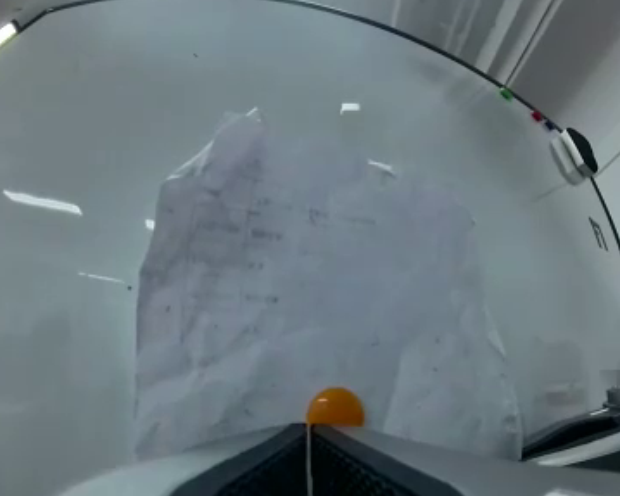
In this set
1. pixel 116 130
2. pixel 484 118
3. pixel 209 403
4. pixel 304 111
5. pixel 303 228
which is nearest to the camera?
pixel 209 403

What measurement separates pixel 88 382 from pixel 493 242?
311 millimetres

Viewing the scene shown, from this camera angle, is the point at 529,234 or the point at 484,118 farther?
the point at 484,118

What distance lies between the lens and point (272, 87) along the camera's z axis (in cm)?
23.4

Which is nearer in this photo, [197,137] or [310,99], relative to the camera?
[197,137]

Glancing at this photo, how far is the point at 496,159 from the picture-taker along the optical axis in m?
0.287

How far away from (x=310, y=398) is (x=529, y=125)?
1.981ft

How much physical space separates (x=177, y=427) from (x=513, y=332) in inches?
9.62

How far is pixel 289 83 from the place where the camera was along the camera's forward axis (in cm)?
24.3

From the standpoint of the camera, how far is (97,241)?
0.132 m

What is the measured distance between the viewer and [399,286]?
152 millimetres

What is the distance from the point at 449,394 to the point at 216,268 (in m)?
0.149

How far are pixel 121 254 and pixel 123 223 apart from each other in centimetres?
2.1

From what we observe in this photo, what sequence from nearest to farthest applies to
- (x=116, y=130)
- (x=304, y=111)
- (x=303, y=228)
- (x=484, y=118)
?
(x=303, y=228)
(x=116, y=130)
(x=304, y=111)
(x=484, y=118)

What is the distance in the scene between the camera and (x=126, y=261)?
131 mm

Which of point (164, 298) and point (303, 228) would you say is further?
point (303, 228)

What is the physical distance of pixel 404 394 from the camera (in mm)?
125

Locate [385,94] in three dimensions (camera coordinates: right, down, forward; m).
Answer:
(0.084, -0.177, 0.280)

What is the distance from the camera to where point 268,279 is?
0.431 ft

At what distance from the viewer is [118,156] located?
163mm

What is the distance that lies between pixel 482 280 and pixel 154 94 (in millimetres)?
317

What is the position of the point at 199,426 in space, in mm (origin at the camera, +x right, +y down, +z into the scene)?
(-53, 81, 98)

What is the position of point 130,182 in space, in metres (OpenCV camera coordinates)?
(-0.118, -0.048, 0.155)
